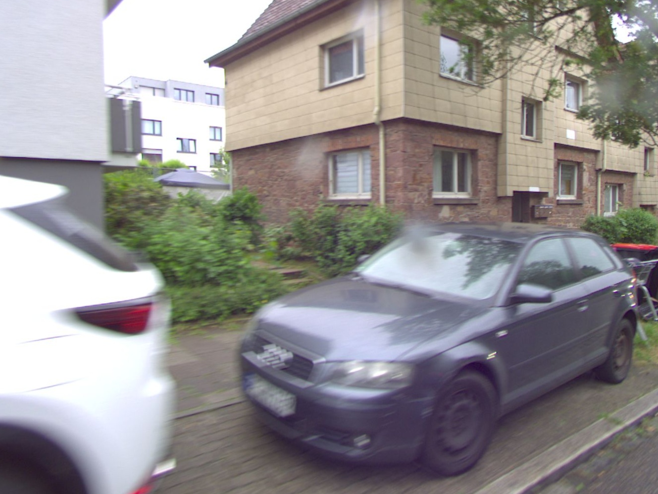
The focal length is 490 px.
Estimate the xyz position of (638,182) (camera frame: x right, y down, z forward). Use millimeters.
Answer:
(12115, -2429, 18595)

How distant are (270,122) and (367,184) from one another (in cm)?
411

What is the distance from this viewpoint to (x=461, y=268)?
16.3 feet

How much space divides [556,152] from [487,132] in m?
3.59

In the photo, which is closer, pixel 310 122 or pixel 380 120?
pixel 380 120

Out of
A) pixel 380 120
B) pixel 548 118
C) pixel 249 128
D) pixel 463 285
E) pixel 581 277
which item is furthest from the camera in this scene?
pixel 249 128

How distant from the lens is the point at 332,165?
12802 mm

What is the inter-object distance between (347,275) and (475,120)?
8882mm

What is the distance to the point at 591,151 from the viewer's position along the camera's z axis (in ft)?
52.9

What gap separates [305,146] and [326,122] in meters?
1.19

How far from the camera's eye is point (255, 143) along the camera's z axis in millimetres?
15185

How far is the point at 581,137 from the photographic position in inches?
600

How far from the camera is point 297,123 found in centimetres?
1322

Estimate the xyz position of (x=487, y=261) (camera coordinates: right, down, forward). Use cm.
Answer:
(159, 14, 485)

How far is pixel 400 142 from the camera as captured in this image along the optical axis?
10.5m

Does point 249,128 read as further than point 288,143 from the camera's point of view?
Yes

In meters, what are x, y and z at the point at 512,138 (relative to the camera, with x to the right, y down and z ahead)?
(4.79, -2.73, 12.55)

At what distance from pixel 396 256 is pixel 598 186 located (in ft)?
49.2

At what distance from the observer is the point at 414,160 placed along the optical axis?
419 inches

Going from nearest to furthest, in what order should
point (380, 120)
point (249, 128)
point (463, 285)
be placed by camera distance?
point (463, 285)
point (380, 120)
point (249, 128)

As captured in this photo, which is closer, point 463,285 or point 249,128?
point 463,285

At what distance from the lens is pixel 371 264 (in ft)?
14.4

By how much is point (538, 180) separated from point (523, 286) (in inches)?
402
